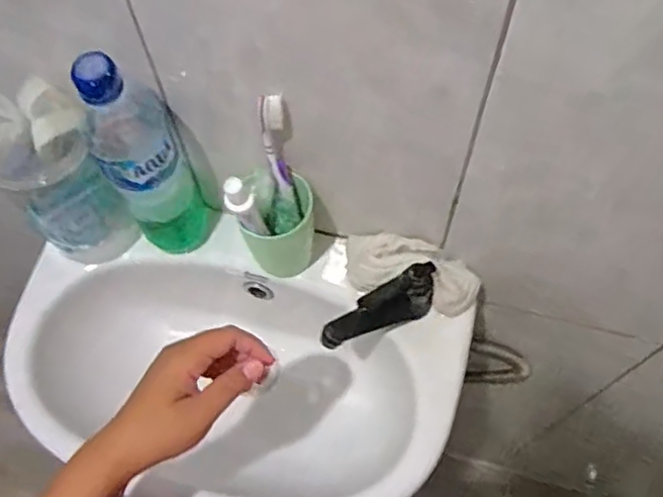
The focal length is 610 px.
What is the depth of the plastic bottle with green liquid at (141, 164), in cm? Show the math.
Endpoints: (89, 51), (189, 252)
Physical size ≈ 19.6 cm
Apparent size = √((189 - 89)² + (252 - 51)²) = 225 px
Distance from the camera = focal length · physical size / apparent size = 610 · 19.6 / 225 = 53.1 cm
